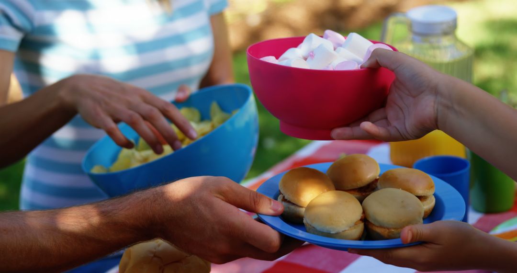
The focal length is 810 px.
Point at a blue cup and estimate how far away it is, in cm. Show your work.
Position in the image: (449, 173)
Edge pixels: (426, 157), (469, 189)
Size in pixels = sqrt((469 - 426)^2 + (189 - 157)^2) = 54 px
Physical size ≈ 7.6 cm
Depth = focal length * physical size / size in pixels = 810 * 7.6 / 54 = 114.0 cm
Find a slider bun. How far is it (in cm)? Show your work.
Position in the image: (393, 208)
Edge pixels: (362, 206), (423, 211)
Size in pixels = sqrt((423 - 362)^2 + (211 - 206)^2) = 61 px
Physical size ≈ 7.0 cm
Depth = focal length * physical size / size in pixels = 810 * 7.0 / 61 = 93.0 cm
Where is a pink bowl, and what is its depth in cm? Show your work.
Position in the image: (313, 91)
Edge pixels: (250, 78), (381, 105)
Size in pixels = sqrt((381 - 250)^2 + (105 - 78)^2) = 134 px
Physical size ≈ 15.8 cm
Depth = focal length * physical size / size in pixels = 810 * 15.8 / 134 = 95.5 cm
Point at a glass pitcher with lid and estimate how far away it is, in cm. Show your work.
Position in the image: (440, 56)
Edge pixels: (430, 5), (430, 155)
Size in pixels = 155 - 5 = 150 px
Physical size ≈ 26.5 cm
Depth = focal length * physical size / size in pixels = 810 * 26.5 / 150 = 143.1 cm
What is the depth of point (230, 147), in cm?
112.8
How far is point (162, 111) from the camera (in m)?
1.170
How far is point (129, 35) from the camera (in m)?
1.439
